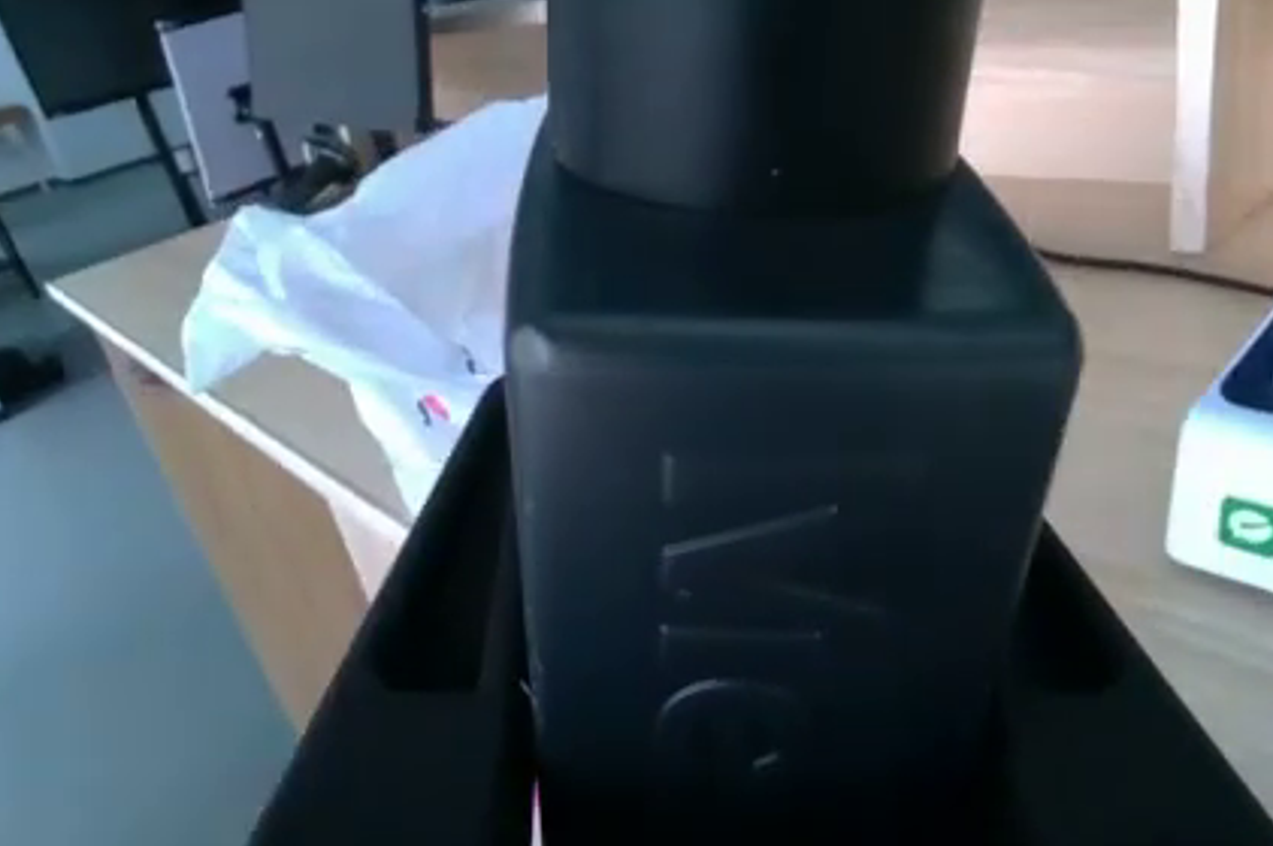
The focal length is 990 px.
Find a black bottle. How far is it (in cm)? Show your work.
Position in the image: (796, 342)
Opposite edges: (509, 386), (1074, 386)
Apparent size = 1074 − 509 = 565 px
True size ≈ 3.5 cm
Depth = focal length × true size ÷ apparent size = 990 × 3.5 ÷ 565 = 6.1 cm
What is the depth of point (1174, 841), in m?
0.068
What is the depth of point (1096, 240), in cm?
56.4
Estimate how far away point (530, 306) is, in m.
0.062
